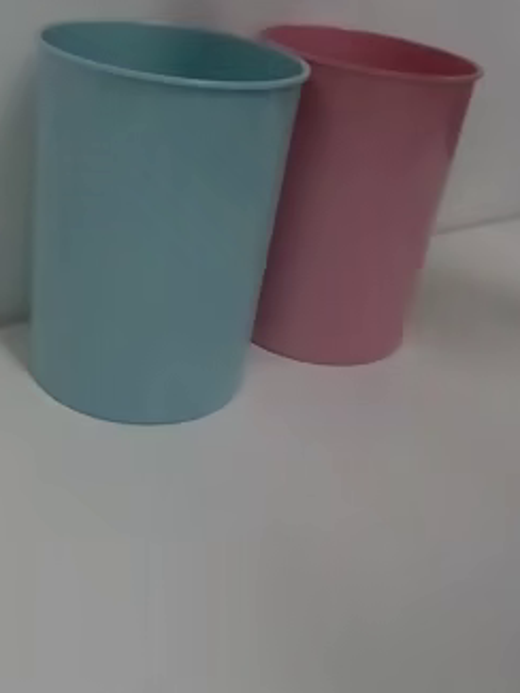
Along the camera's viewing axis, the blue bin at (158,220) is 18 inches out.
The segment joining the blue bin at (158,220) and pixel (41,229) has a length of 3 inches.
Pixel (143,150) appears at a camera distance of 17 inches.
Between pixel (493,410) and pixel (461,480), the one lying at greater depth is pixel (493,410).
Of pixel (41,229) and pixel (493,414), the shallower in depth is pixel (41,229).
